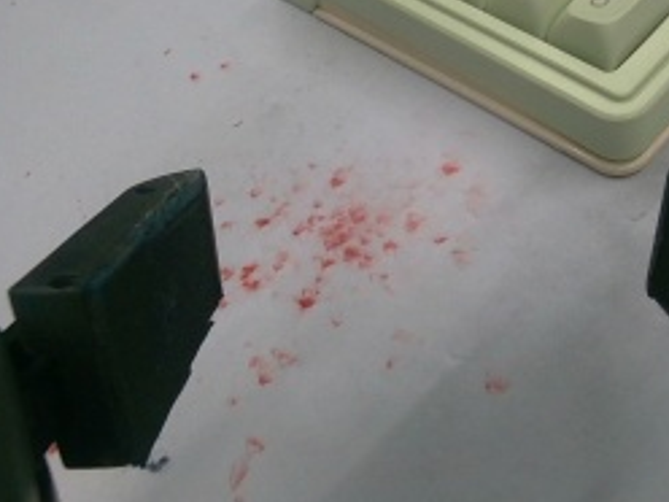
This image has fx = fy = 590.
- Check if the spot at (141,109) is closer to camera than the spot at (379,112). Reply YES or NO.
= NO.
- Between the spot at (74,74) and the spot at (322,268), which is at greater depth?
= spot at (74,74)
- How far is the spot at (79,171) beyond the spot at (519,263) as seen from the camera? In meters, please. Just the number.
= 0.084
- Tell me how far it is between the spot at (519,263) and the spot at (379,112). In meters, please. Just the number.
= 0.066
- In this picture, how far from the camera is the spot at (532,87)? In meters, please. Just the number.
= 0.129
